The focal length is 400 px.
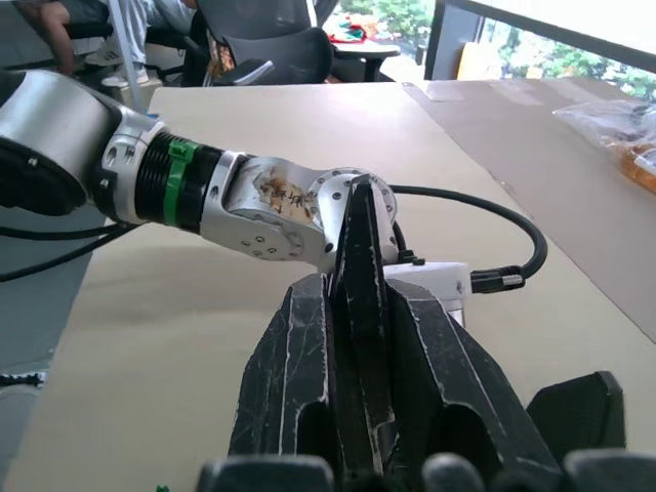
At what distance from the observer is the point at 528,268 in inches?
6.59

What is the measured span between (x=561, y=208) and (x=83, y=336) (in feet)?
1.41

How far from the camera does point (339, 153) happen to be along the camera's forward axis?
47.9cm

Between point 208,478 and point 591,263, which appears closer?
point 208,478

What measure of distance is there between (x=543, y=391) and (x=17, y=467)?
24.3cm

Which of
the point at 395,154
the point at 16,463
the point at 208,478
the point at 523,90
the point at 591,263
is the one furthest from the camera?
the point at 523,90

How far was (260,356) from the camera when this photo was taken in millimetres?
67

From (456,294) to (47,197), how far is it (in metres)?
0.22

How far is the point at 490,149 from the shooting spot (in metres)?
0.51

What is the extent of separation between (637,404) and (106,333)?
1.090ft

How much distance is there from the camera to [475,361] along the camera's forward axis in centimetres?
6.4

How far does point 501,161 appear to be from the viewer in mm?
479

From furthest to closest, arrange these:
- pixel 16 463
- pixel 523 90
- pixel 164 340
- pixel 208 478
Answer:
pixel 523 90
pixel 164 340
pixel 16 463
pixel 208 478

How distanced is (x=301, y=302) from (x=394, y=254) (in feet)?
0.45

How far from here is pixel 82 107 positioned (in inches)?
8.83

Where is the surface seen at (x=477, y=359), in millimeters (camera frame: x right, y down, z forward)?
(24, 19, 64)

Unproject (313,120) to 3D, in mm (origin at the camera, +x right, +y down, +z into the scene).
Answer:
(-20, -167, 548)

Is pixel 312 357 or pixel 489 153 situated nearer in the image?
pixel 312 357

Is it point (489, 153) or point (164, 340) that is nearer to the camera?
point (164, 340)

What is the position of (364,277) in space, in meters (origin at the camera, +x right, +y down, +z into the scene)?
(0.007, 0.007, 0.080)

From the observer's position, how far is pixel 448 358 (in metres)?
0.06

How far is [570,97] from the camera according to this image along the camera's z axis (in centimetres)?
66.5
